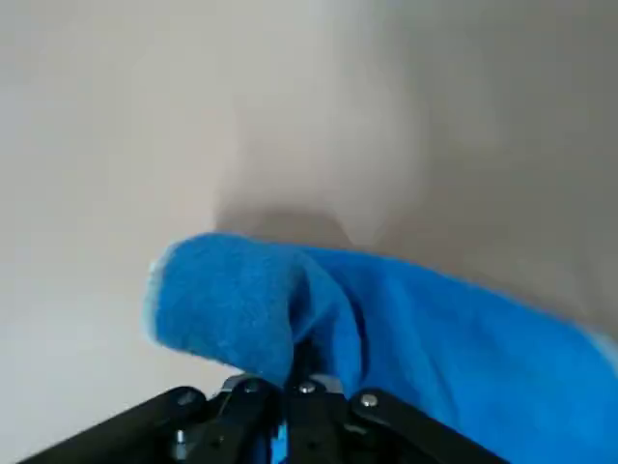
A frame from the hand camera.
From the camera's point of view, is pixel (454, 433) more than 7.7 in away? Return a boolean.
False
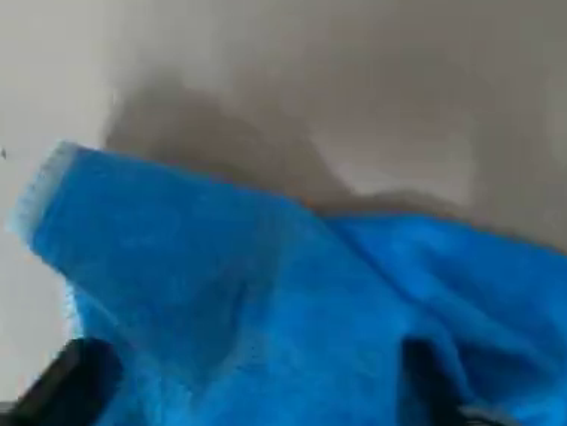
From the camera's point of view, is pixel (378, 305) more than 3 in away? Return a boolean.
True
